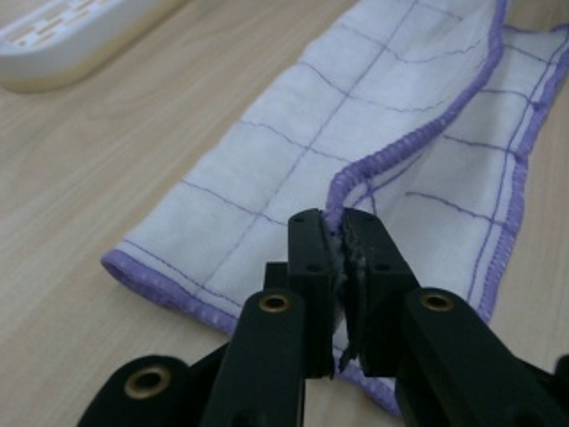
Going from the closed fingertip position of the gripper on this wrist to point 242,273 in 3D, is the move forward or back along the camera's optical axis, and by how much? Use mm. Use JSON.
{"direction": "forward", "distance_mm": 43}

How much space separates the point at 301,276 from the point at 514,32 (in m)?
0.26

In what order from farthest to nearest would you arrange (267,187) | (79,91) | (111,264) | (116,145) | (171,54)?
(171,54) → (79,91) → (116,145) → (267,187) → (111,264)

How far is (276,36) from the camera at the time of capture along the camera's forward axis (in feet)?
0.87

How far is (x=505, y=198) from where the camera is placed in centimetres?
16.9

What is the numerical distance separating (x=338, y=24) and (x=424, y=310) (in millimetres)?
238

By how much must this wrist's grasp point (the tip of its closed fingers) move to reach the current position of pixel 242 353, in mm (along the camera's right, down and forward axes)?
(-21, 14, -53)

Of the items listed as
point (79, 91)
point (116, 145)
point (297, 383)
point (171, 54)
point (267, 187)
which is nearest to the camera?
point (297, 383)

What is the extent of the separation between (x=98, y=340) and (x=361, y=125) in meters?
0.16

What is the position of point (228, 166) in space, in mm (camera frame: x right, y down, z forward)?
(-27, -23, 191)

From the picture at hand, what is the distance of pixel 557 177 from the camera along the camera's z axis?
180 mm

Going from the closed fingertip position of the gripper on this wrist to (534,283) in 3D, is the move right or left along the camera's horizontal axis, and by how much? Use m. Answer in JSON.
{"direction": "right", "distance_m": 0.085}

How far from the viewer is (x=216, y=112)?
0.713 ft

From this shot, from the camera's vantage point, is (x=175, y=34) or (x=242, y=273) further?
(x=175, y=34)

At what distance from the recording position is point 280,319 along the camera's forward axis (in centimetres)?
6.7

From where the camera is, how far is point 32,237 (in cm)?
17.1

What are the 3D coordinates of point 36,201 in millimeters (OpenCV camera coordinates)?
(-115, -5, 183)

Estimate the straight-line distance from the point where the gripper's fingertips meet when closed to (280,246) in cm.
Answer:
5.3

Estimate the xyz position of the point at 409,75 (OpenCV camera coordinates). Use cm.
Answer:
(7.6, -8.3, 23.0)

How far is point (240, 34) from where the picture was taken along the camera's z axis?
267mm

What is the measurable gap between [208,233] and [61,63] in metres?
0.15

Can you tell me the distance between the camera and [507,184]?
17.4 cm

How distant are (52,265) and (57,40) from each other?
0.14m

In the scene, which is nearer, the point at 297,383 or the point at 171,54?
the point at 297,383

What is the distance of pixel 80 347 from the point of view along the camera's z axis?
0.14m

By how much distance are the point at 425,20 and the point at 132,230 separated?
0.23 metres

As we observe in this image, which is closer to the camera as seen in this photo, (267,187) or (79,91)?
(267,187)
